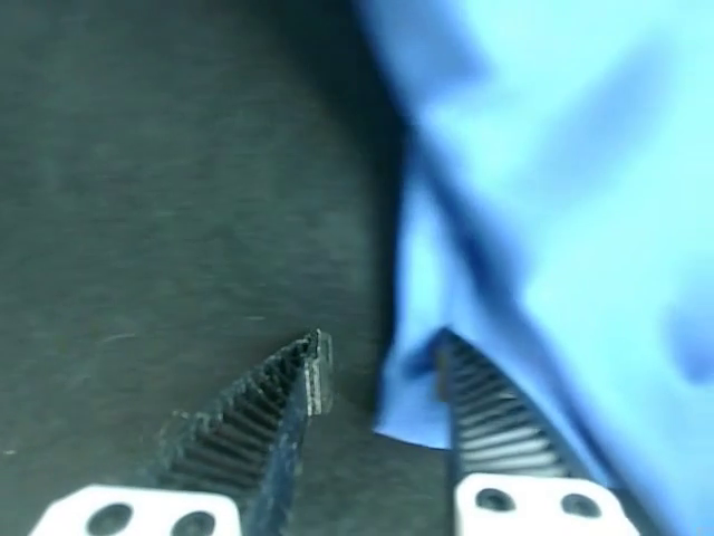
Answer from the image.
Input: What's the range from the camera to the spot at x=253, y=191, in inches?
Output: 5.8
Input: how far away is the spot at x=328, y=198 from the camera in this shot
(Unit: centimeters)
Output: 14.9
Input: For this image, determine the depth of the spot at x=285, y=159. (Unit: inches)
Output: 5.7
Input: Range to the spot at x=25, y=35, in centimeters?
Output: 13.8
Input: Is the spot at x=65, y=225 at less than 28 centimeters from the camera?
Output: Yes
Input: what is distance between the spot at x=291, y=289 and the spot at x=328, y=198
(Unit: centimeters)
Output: 3.0
